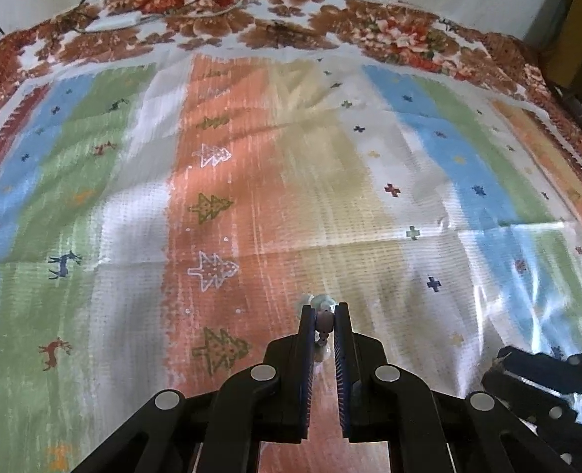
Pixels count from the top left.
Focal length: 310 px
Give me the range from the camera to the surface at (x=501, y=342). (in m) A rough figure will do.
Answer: around 0.23 metres
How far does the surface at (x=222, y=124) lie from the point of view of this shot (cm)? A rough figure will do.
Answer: around 36 centimetres
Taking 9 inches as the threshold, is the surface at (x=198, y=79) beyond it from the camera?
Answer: yes
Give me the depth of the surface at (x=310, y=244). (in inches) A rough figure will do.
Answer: around 11 inches
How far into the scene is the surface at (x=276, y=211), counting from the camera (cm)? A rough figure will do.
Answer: around 29 centimetres
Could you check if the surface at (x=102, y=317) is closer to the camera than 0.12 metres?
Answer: no
